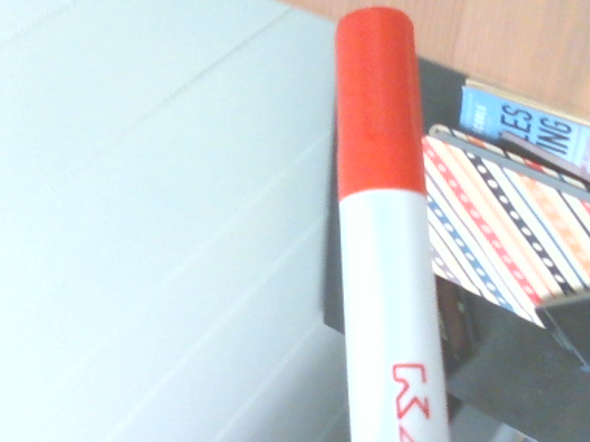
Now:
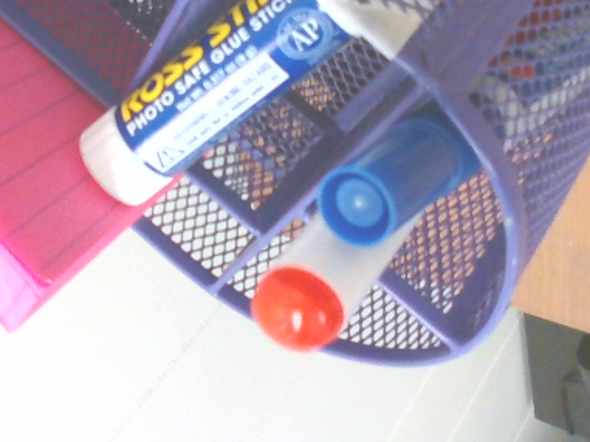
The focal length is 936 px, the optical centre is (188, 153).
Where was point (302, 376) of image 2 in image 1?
[108, 144]
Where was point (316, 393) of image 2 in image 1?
[118, 171]
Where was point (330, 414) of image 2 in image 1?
[126, 202]
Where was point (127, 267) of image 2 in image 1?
out of view
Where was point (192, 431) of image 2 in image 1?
out of view
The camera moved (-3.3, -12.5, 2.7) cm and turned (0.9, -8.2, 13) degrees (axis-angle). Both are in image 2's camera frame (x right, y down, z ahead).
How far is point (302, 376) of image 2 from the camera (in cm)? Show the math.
Same point in image 1: (108, 144)
Lens distortion: small
With the camera's turn undone = (108, 144) rotated by (-0.9, 8.2, -13) degrees = (243, 162)
Disparity in y = 162 - 376 = -214 px
Pixels from centre = 162 - 153 = 9 px
Depth = (focal length * move down - pixels from centre * move ahead) / disparity = (936 * (-12.5) - 9 * 2.7) / (-214) = (-11700 - 24.3) / (-214) = -11724.3 / (-214) = 54.8 cm
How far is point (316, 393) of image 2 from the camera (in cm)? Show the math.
Same point in image 1: (118, 171)
Lens distortion: small
With the camera's turn undone = (118, 171) rotated by (-0.9, 8.2, -13) degrees = (259, 186)
Disparity in y = 186 - 393 = -207 px
Pixels from centre = 186 - 153 = 33 px
Depth = (focal length * move down - pixels from centre * move ahead) / disparity = (936 * (-12.5) - 33 * 2.7) / (-207) = (-11700 - 89.1) / (-207) = -11789.1 / (-207) = 57.0 cm
